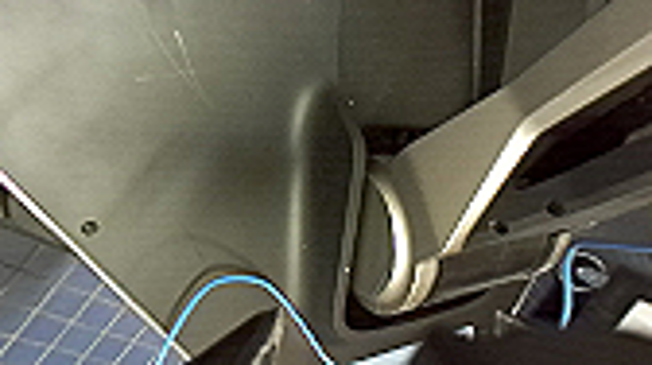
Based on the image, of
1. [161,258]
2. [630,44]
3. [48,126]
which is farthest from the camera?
[161,258]

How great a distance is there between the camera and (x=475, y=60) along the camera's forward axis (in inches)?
14.50

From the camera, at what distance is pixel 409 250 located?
23.2cm

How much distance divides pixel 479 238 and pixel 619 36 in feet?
0.375

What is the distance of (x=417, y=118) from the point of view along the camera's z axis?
34.7cm

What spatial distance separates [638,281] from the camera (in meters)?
1.026

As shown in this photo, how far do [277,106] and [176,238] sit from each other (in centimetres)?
12.0

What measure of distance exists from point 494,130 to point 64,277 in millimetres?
607

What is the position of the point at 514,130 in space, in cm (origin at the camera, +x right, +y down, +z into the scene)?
(9.8, -3.1, 17.6)

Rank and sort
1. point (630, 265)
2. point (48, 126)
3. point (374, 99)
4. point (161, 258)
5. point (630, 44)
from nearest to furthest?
1. point (630, 44)
2. point (48, 126)
3. point (161, 258)
4. point (374, 99)
5. point (630, 265)

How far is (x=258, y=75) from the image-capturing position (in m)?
0.246

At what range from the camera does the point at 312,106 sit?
263 millimetres

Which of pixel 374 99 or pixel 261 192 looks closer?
pixel 261 192

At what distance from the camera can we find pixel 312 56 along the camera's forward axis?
0.260m

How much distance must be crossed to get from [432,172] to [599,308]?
3.908 feet

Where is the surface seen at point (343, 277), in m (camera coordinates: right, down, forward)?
(0.018, 0.069, 0.279)

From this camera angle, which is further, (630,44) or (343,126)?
(343,126)

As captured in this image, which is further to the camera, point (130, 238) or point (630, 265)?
point (630, 265)

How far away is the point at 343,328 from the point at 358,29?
0.261 metres

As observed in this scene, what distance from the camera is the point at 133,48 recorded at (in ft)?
0.693

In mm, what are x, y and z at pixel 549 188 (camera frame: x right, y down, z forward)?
(113, -2, 171)

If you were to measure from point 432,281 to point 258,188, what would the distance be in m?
0.143

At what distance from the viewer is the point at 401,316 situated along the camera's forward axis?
343 millimetres
